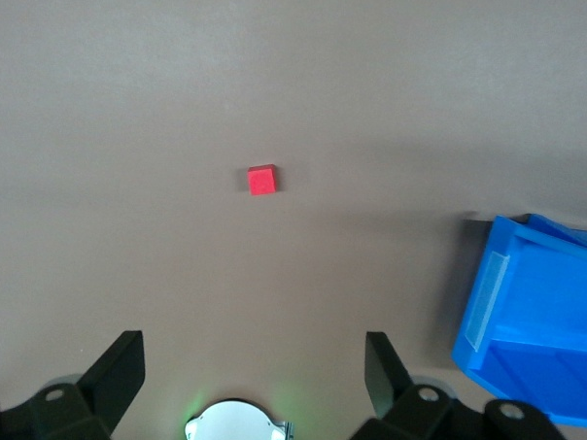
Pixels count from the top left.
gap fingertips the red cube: 38.4 centimetres
